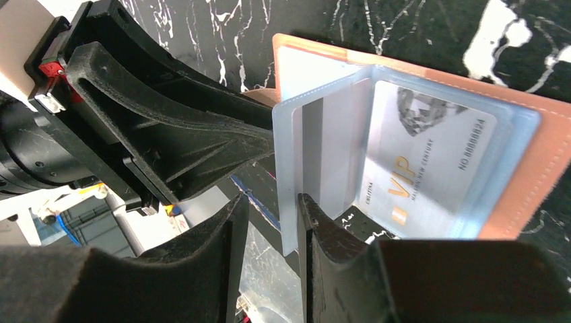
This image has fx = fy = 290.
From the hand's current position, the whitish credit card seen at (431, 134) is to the right.
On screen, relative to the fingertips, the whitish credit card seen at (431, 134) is higher.
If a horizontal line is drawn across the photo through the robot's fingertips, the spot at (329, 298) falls below it.
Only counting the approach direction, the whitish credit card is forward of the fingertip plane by 0.01 m.
